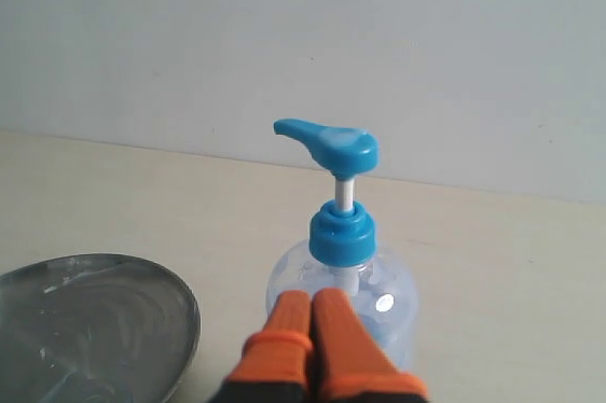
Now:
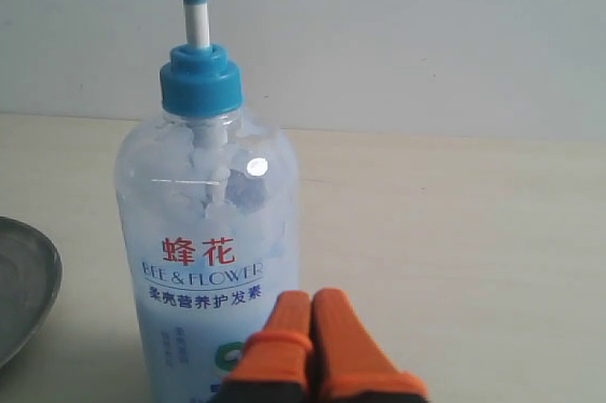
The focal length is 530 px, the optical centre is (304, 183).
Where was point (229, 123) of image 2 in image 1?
[363, 269]
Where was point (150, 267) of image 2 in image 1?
hidden
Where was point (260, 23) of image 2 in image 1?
[378, 84]
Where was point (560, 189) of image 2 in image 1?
out of view
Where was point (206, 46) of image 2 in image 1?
[349, 209]
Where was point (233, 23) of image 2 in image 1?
[353, 83]
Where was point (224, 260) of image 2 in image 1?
hidden
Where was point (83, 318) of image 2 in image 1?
[217, 367]
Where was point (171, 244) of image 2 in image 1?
hidden
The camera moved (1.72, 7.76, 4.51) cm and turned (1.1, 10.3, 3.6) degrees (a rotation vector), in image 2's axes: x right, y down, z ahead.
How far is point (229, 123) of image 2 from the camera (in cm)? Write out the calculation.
Same point in image 1: (363, 269)
Lens distortion: small
Without the rotation = (363, 269) rotated by (-1.1, -10.3, -3.6) degrees = (273, 278)
Disparity in y = 278 - 123 = 155 px
Pixels from centre = 278 - 183 = 95 px
Depth = (focal length × move down - pixels from centre × move ahead) / disparity = (530 × 7.76 - 95 × 4.51) / 155 = (4112.8 - 428.45) / 155 = 3684.35 / 155 = 23.8 cm
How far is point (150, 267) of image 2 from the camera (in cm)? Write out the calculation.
Same point in image 1: hidden, so can't triangulate
Estimated depth ≈ 24.3 cm
